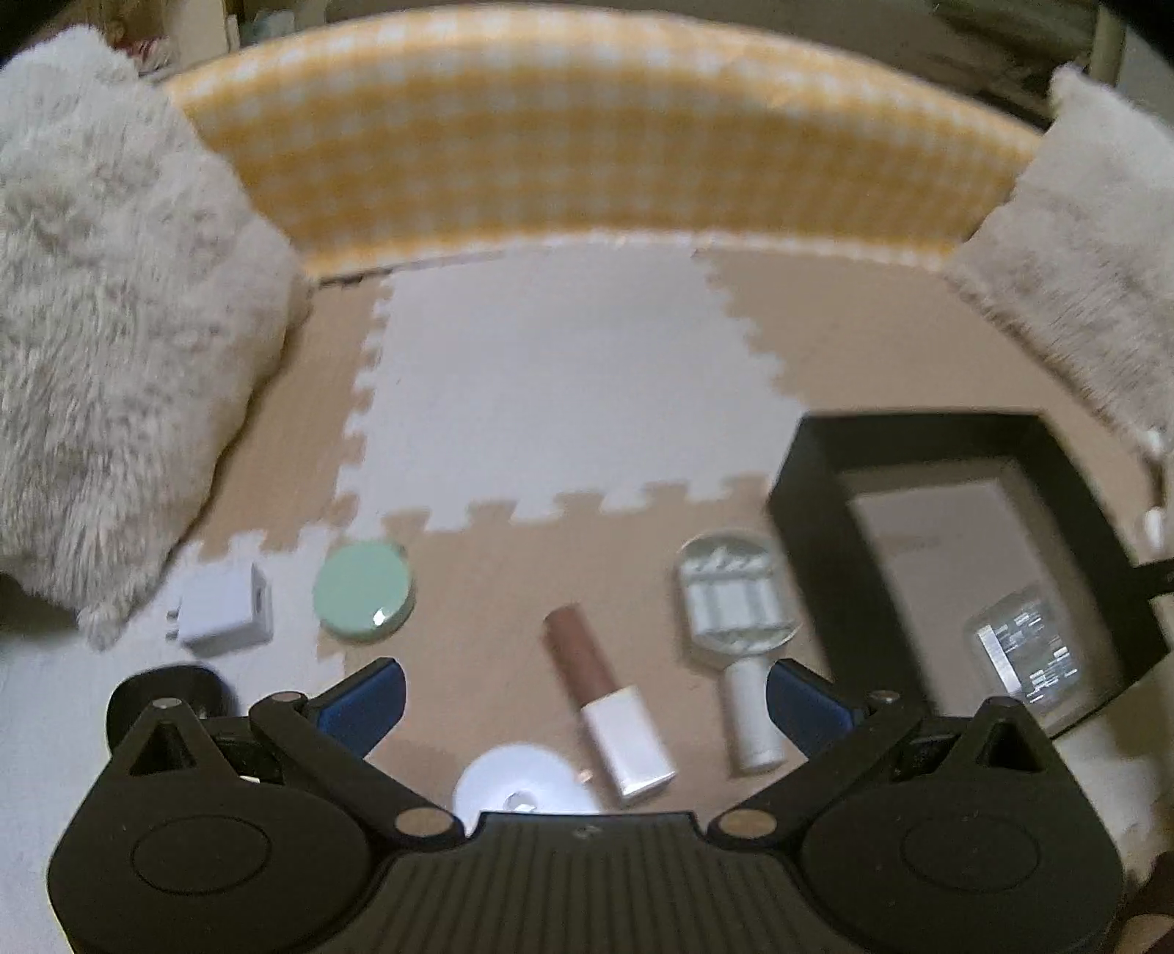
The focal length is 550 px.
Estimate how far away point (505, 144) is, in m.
0.354
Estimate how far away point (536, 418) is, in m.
0.329
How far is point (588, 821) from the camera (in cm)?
6.2
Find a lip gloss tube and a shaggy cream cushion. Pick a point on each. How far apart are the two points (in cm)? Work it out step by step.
Lip gloss tube: at (617, 720), depth ≈ 19.6 cm
Shaggy cream cushion: at (148, 296), depth ≈ 21.1 cm
Difference in the image plane ≈ 32.7 cm
Depth difference = 21.1 − 19.6 = 1.5 cm
Distance = √(difference in the image plane² + depth difference²) = √(32.7² + 1.5²) = 32.7 cm
